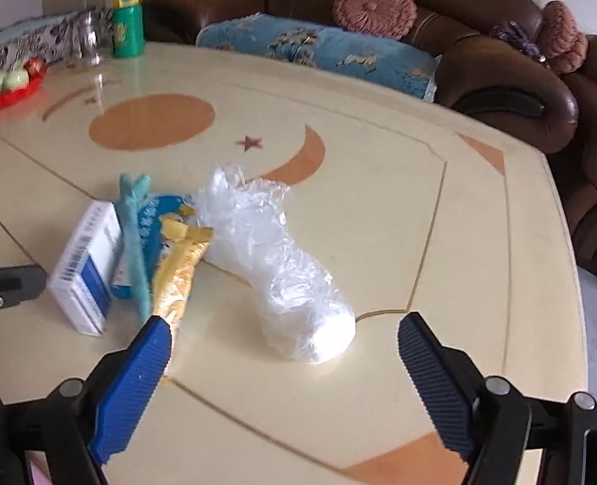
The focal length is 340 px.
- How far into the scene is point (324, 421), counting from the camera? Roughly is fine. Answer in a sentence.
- Point (324, 421) sits 20 cm from the camera.
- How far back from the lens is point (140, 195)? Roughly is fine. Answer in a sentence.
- The photo places point (140, 195) at a depth of 28 cm.
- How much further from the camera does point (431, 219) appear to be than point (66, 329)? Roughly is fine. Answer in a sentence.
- Taking point (66, 329) as the reference, point (431, 219) is farther away by 14 cm.
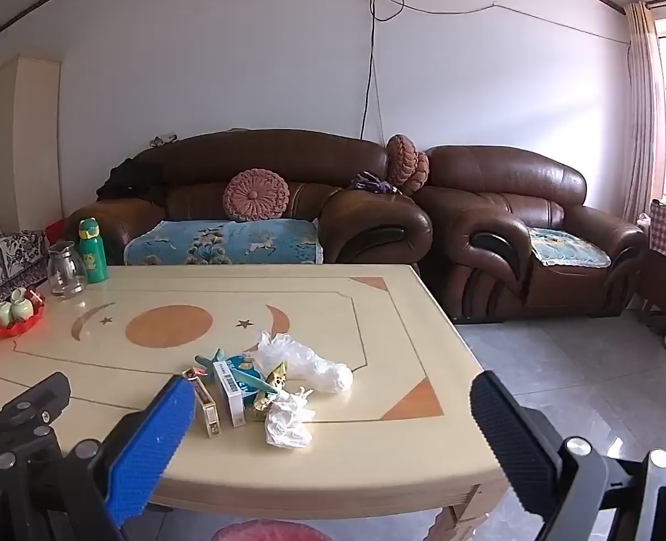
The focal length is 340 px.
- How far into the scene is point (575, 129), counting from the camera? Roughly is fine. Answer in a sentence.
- Point (575, 129) sits 205 cm from the camera.
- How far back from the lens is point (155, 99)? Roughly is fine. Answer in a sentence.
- The photo places point (155, 99) at a depth of 198 cm.
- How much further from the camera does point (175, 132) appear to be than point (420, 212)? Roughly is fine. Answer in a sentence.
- Taking point (420, 212) as the reference, point (175, 132) is farther away by 64 cm.
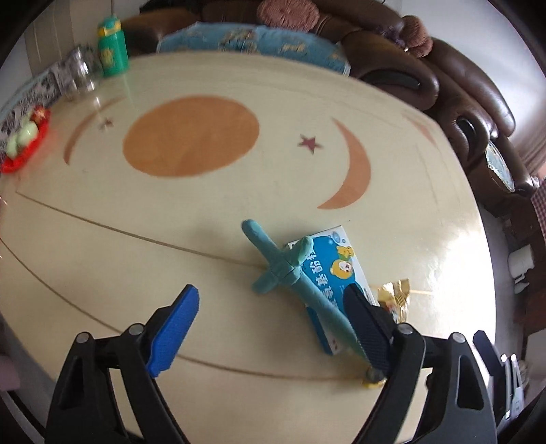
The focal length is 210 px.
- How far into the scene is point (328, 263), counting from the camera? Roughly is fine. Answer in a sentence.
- Point (328, 263) sits 18 cm from the camera.
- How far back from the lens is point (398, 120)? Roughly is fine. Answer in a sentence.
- The photo places point (398, 120) at a depth of 38 cm.
